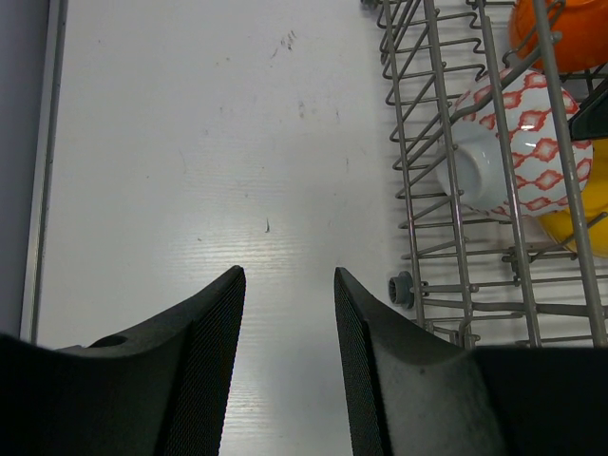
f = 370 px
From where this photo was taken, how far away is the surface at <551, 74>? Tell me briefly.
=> About 15.6 centimeters.
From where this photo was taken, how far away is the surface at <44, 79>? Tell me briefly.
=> About 40.7 centimeters.
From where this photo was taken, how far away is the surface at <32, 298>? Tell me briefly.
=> About 36.2 centimeters.
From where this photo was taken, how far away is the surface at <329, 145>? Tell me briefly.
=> About 40.2 centimeters.
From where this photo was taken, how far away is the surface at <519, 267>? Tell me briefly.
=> About 18.3 centimeters.
